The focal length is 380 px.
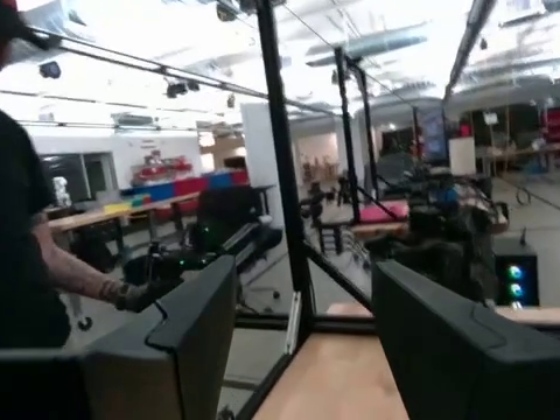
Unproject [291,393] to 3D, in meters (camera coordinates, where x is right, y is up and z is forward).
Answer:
(0.021, -0.349, 0.720)

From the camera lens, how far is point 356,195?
2378 millimetres

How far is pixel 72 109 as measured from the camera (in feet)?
15.472

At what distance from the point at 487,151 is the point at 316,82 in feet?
9.032

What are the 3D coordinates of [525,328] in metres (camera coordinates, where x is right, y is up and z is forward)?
(0.042, -0.020, 0.065)

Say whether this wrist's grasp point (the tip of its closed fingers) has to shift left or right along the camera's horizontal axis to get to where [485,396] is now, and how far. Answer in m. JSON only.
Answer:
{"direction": "right", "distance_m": 0.024}

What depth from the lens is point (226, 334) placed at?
95 millimetres

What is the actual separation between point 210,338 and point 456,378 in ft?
0.154

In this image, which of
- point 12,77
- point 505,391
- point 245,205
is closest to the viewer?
point 505,391

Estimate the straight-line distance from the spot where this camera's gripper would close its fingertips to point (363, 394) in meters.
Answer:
0.674

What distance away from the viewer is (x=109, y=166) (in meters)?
4.936

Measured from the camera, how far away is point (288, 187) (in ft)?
3.029

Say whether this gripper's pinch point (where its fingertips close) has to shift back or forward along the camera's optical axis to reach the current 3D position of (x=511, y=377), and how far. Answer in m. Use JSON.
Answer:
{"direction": "back", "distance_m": 0.055}

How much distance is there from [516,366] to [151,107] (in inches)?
217.65

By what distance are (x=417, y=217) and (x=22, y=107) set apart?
206.60 inches

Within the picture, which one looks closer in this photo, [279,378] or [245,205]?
[279,378]

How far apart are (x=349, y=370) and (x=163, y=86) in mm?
5068

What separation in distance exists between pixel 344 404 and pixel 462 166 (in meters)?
2.559

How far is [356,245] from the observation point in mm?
2350

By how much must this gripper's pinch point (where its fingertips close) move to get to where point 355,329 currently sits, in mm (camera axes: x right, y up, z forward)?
(173, -270, 808)

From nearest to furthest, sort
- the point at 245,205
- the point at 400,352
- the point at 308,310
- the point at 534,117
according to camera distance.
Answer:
1. the point at 400,352
2. the point at 308,310
3. the point at 245,205
4. the point at 534,117

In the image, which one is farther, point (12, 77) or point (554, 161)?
point (554, 161)

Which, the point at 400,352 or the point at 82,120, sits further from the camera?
the point at 82,120

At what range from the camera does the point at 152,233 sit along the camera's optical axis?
14.655 feet

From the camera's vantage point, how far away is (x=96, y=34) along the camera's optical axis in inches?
132.06

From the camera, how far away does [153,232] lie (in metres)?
4.469

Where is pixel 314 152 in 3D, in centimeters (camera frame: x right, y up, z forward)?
(44.7, 75.8, 497.9)
